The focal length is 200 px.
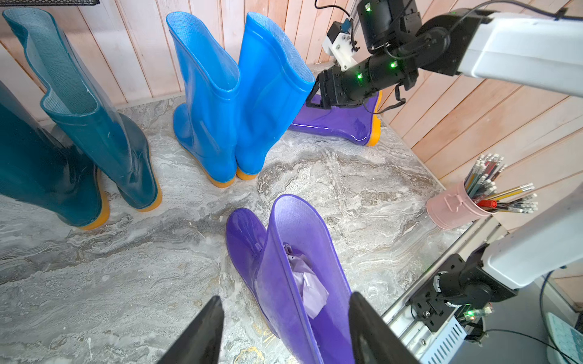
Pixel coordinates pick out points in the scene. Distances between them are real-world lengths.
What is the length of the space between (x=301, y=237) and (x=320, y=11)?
0.72 metres

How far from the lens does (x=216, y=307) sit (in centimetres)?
8.5

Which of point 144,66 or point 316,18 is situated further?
point 316,18

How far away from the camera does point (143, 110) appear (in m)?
0.53

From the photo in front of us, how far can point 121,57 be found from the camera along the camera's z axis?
464 millimetres

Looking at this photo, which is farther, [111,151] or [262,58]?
[262,58]

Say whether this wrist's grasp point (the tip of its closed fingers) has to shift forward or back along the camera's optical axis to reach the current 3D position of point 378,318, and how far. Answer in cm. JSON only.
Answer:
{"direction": "back", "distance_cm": 1.9}

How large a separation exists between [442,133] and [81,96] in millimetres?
835

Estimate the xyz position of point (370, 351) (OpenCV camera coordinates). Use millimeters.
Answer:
(30, 55, 72)

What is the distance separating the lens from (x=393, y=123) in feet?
2.50

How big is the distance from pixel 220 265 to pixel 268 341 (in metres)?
0.15

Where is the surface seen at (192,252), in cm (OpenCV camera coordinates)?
(-18.5, 12.3, 40.2)

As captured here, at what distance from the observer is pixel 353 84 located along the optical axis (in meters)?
0.37

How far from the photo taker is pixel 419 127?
0.70m

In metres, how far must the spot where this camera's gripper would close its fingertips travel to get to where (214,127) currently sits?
0.28

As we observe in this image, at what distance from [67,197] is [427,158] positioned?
3.042ft

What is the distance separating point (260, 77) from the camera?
1.147ft

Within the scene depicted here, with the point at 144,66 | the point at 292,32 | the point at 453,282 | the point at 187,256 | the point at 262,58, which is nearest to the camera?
the point at 262,58

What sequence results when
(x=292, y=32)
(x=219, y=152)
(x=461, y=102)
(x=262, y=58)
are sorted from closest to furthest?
(x=262, y=58), (x=219, y=152), (x=461, y=102), (x=292, y=32)

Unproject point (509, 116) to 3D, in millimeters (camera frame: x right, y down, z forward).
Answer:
(565, -167, 515)

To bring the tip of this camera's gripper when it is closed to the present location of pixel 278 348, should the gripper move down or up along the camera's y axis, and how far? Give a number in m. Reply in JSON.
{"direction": "down", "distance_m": 0.220}

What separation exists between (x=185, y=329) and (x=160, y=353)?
0.36 metres

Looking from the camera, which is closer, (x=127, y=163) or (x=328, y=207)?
(x=127, y=163)

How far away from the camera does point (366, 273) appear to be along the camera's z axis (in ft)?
1.50

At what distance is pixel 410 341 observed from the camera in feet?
1.34

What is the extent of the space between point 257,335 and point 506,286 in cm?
43.0

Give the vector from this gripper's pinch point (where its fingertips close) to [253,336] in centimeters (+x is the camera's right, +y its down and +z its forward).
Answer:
(-5.9, 19.9, 26.6)
